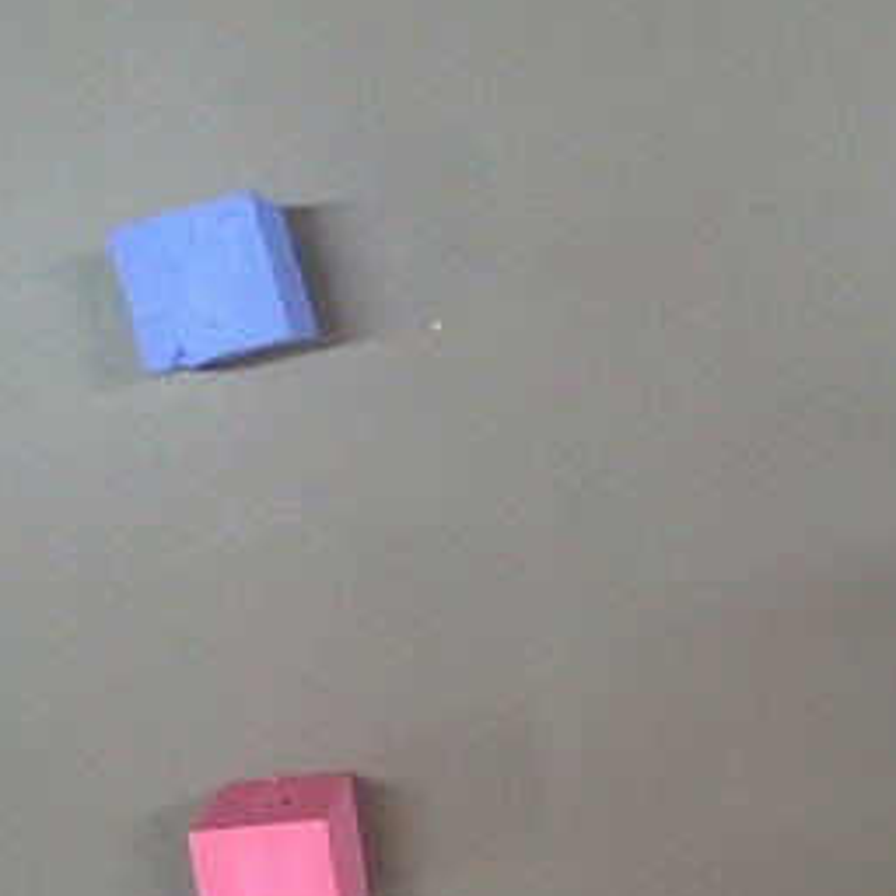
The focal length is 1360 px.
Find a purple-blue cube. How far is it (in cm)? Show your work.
Position in the image: (211, 281)
Edges: (191, 208), (233, 360)
Span in pixels = √((233 − 191)² + (360 − 208)²) = 158 px
Physical span ≈ 6.1 cm
Depth = focal length × physical span ÷ span in pixels = 1360 × 6.1 ÷ 158 = 52.5 cm
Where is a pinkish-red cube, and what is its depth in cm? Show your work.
Position in the image: (274, 869)
Edges: (192, 877), (366, 858)
Span in pixels = √((366 − 192)² + (877 − 858)²) = 175 px
Physical span ≈ 7.6 cm
Depth = focal length × physical span ÷ span in pixels = 1360 × 7.6 ÷ 175 = 59.1 cm
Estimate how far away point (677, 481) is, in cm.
60.0
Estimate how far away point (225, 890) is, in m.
0.58
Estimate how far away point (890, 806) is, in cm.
61.9
